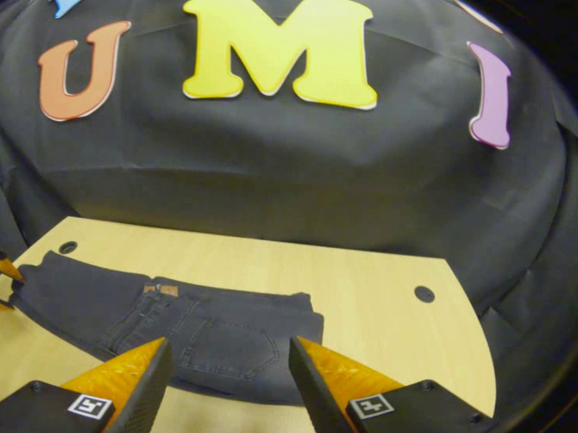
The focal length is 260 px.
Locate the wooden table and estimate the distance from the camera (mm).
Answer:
(393, 344), 372 mm

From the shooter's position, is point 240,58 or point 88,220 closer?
point 240,58

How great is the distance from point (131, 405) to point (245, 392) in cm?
25.9

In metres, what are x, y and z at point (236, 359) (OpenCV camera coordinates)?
(-0.060, 0.213, 0.277)

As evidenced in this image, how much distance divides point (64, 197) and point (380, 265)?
93.2 centimetres

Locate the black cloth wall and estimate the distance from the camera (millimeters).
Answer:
(278, 172), 505 millimeters

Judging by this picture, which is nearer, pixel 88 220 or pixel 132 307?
pixel 132 307

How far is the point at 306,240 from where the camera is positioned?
606mm

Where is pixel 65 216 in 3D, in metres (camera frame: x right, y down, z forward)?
(-0.727, -0.021, 0.587)

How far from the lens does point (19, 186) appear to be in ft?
1.572

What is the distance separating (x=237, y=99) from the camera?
17.06 inches

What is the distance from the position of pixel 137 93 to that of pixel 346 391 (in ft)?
2.074

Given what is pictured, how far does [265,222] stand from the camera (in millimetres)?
580

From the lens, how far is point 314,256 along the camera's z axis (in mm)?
580

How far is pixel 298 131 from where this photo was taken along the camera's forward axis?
1.508ft

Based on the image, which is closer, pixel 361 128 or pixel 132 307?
pixel 132 307

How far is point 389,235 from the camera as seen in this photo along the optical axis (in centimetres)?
58.7

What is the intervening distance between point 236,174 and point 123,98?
0.344 metres

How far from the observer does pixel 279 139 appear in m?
0.468
